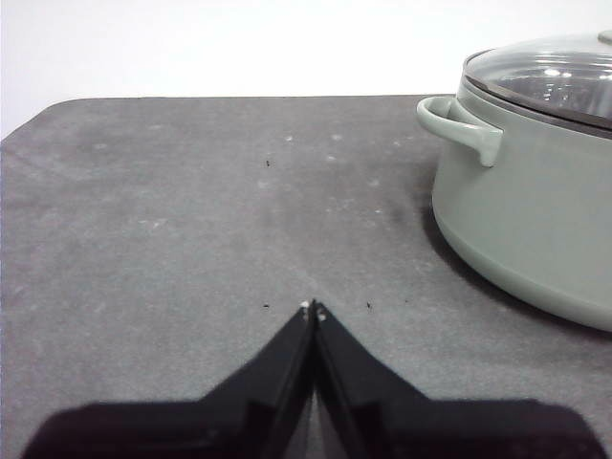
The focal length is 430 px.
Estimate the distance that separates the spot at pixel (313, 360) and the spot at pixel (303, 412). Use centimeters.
1.3 cm

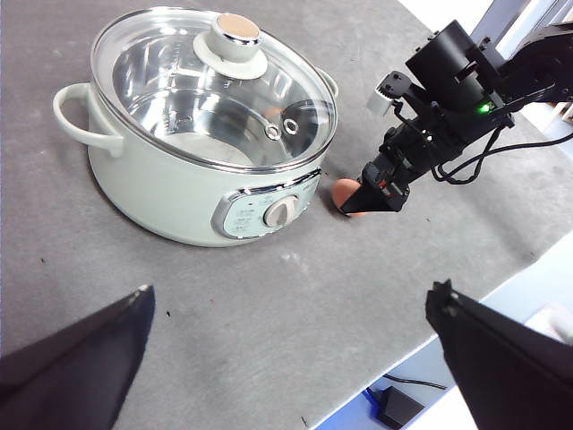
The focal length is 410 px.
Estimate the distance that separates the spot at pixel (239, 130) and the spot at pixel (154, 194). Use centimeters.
18.9 cm

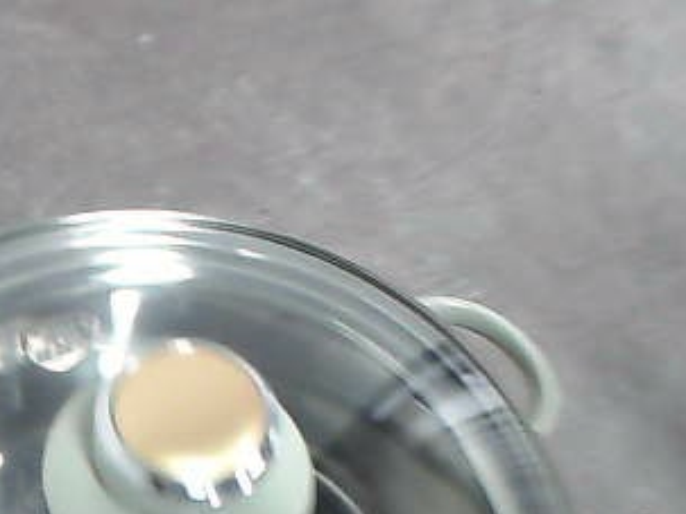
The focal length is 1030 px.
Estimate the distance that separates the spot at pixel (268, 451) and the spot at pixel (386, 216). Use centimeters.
34.9 cm

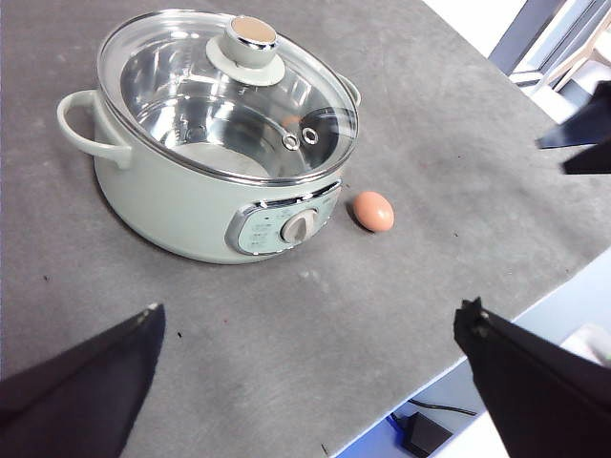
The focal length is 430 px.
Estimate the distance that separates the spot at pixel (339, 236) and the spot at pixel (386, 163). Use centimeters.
18.1 cm

